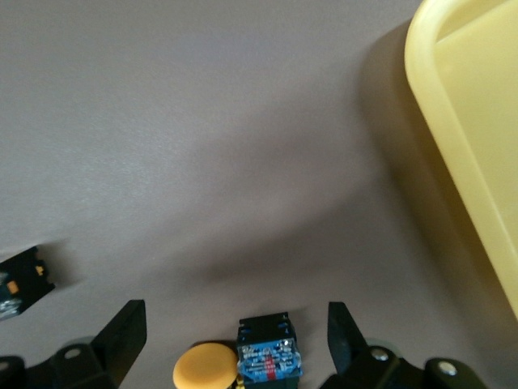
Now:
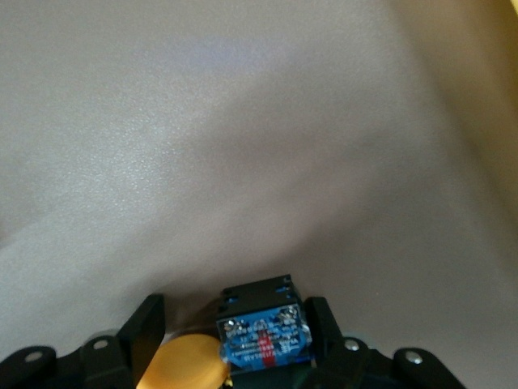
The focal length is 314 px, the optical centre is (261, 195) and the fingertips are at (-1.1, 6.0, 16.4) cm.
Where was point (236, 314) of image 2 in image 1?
[251, 343]
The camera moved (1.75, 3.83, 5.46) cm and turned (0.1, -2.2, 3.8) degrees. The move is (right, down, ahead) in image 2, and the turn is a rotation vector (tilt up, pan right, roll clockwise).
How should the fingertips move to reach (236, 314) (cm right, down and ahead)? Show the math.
In image 1: (251, 343)
Lens distortion: small
With the camera's turn undone = (251, 343) rotated by (-0.1, 2.2, -3.8) degrees = (273, 344)
Shift in x = 273 - 236 = 37 px
Pixels from centre = 273 - 261 = 12 px
Depth = (focal length * move right - pixels from centre * move ahead) / shift = (314 * 1.75 - 12 * 5.46) / 37 = (549.5 - 65.52) / 37 = 483.98 / 37 = 13.1 cm
Right of the camera = (x - centre x) * depth / focal length = (236 - 261) * 13.1 / 314 = -1.0 cm
Down from the camera = (y - centre y) * depth / focal length = (314 - 195) * 13.1 / 314 = 5.0 cm
From the fingertips = (right, down, depth) - fingertips = (-1.0, 5.0, 13.1) - (-1.1, 6.0, 16.4) = (0.1, -1.0, -3.3) cm
Would closing now pinch that exact spot? maybe
